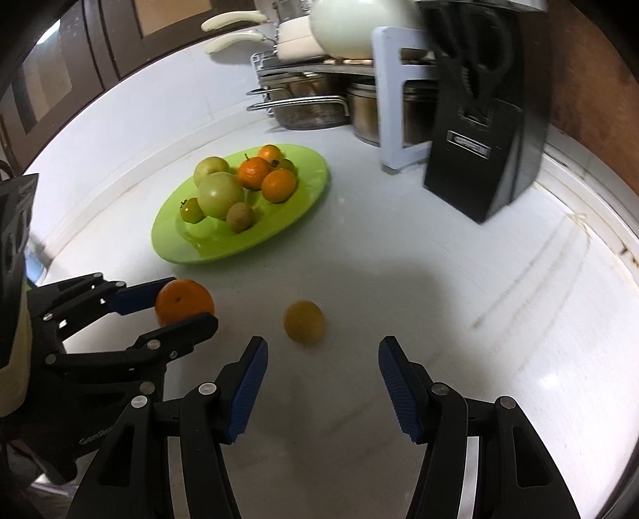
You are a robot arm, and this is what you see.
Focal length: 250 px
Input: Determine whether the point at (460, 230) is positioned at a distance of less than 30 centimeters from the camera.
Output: Yes.
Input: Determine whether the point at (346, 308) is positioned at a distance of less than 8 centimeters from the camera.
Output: No.
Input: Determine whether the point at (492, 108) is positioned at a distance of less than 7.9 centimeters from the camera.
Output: No.
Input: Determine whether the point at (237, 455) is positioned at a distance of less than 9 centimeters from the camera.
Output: No.
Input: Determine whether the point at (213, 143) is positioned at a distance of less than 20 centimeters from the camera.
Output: No.
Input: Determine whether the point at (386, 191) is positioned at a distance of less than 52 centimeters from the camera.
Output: Yes.
